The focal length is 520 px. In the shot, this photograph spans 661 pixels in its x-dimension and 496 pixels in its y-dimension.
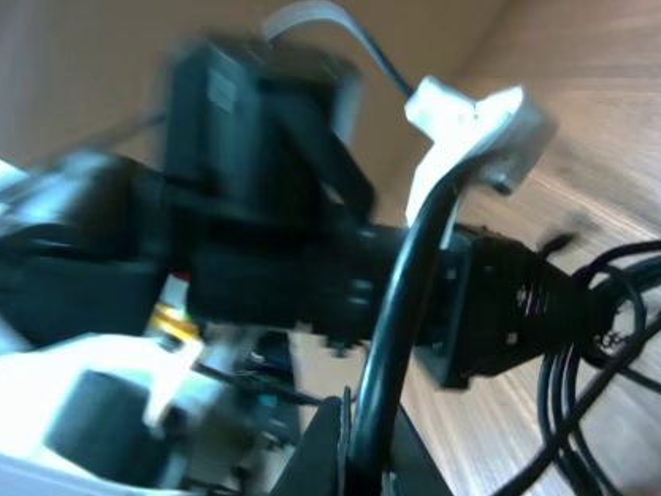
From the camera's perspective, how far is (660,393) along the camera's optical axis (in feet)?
0.947

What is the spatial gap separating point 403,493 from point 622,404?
12.12 inches

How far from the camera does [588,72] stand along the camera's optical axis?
499 mm

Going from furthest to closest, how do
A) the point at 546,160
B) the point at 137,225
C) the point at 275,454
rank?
the point at 275,454, the point at 546,160, the point at 137,225

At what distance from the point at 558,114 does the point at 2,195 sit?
48.1 centimetres

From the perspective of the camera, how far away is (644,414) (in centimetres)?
29.2

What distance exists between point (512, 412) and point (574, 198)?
0.620ft

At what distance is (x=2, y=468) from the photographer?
0.343 m

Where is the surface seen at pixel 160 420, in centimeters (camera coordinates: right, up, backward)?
(-73.9, -75.8, -232.4)

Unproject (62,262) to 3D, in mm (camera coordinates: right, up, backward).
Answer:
(-99, -5, -198)

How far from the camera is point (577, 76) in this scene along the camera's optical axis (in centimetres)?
51.2

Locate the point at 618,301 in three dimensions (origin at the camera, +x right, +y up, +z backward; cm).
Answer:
(15.9, -3.0, -27.3)

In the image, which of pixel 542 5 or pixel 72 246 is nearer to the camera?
pixel 72 246

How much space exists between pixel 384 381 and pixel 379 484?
0.048ft

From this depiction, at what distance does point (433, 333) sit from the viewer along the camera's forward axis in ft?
0.718

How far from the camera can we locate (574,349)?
272mm

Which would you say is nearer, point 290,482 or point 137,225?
point 290,482

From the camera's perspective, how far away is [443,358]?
21.2 centimetres

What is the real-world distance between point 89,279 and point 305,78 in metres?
0.111

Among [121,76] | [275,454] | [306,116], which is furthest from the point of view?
[275,454]

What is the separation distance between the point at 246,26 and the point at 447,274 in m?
0.685

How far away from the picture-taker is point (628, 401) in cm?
30.4

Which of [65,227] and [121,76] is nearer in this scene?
[65,227]
